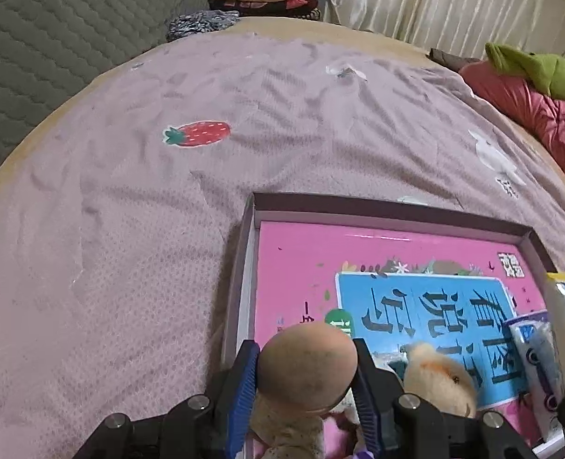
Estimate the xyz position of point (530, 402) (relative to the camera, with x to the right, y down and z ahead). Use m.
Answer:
(0.195, 0.127, 0.128)

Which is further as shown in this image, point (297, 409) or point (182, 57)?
point (182, 57)

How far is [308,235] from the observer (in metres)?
0.229

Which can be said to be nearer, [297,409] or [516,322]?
[297,409]

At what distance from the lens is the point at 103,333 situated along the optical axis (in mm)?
153

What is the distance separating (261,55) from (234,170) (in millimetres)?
387

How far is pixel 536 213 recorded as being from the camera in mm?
285

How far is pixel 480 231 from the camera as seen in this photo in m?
0.240

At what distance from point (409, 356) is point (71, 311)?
0.226 metres

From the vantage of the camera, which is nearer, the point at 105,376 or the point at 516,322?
the point at 105,376

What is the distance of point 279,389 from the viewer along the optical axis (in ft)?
0.297

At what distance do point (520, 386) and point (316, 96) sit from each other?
0.420 meters

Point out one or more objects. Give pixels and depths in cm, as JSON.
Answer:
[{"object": "tan makeup sponge", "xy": [308, 367], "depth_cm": 8.8}, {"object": "lilac printed bedsheet", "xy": [121, 227], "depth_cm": 20.8}, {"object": "shallow purple-rimmed cardboard tray", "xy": [392, 211], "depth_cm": 23.1}, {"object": "plush doll", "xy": [439, 379], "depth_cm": 11.7}]

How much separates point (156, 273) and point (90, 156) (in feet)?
0.634

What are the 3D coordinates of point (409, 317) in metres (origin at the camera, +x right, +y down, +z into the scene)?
(0.091, 0.061, 0.183)

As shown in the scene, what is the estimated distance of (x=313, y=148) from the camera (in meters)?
0.284

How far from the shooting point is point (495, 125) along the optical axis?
45.5 cm

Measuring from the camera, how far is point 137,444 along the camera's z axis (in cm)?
5.5
